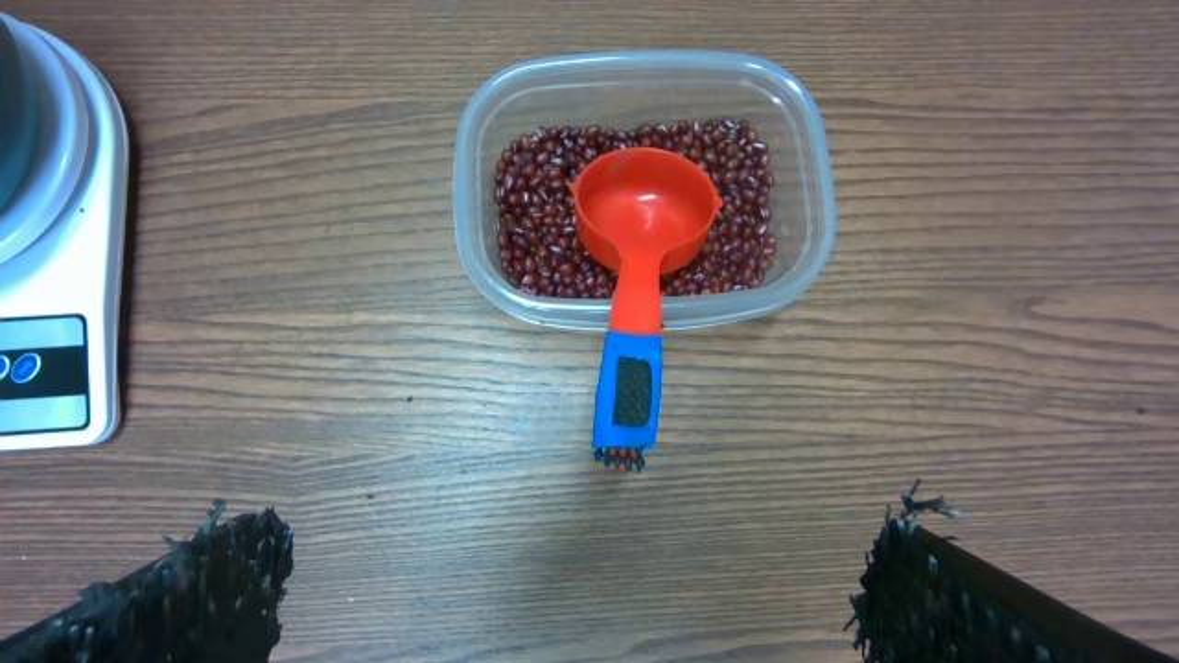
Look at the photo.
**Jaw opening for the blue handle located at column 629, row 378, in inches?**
0.9 inches

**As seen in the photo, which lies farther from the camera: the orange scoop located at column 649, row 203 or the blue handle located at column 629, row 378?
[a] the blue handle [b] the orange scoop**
b

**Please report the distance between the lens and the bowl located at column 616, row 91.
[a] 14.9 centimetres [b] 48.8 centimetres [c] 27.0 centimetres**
c

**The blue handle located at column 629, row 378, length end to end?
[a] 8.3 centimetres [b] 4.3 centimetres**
b

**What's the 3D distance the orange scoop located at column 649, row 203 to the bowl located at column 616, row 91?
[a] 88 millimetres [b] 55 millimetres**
b

